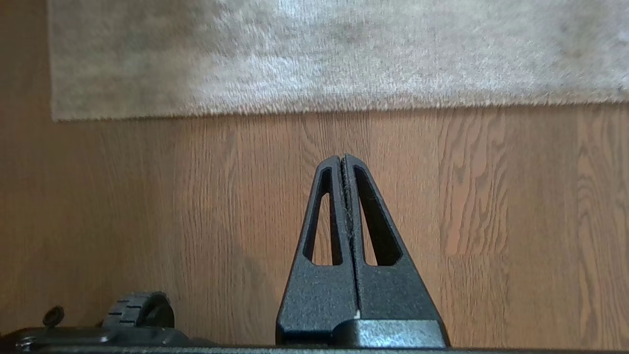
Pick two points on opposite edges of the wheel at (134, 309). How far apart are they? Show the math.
True size ~ 10.0 cm
Opposite edges: (109, 309), (172, 309)
Apparent size = 172 - 109 = 63 px
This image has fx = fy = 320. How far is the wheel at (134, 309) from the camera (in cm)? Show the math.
Distance from the camera = focal length * true size / apparent size = 320 * 10.0 / 63 = 50.8 cm
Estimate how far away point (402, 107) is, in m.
0.571
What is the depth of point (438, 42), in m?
0.568
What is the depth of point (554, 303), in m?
0.571
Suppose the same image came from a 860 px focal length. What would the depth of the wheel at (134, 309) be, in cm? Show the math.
Distance from the camera = focal length * true size / apparent size = 860 * 10.0 / 63 = 136.5 cm
